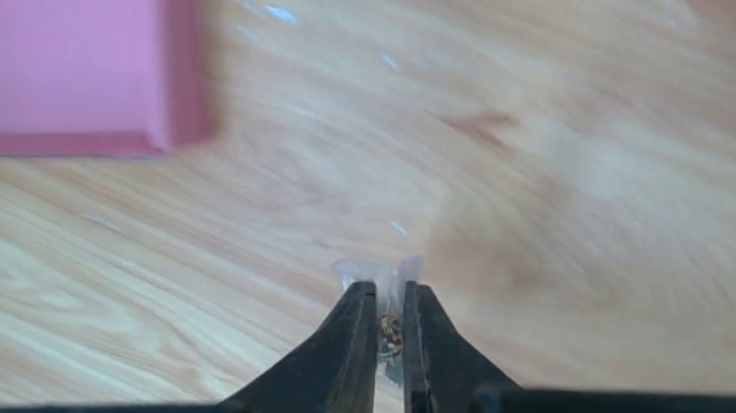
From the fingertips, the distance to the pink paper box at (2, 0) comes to 17.3 cm.
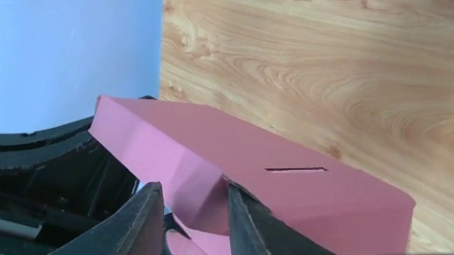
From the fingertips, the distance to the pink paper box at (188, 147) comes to 2.2 cm.
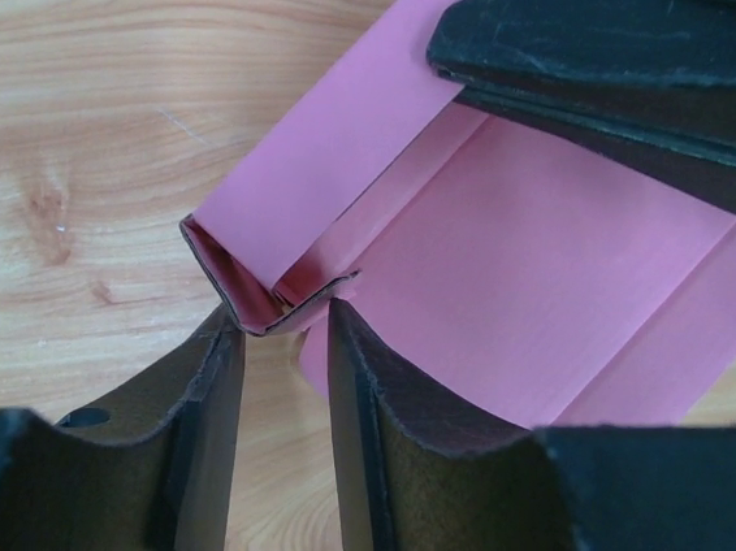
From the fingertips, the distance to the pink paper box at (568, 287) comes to 9.7 cm.
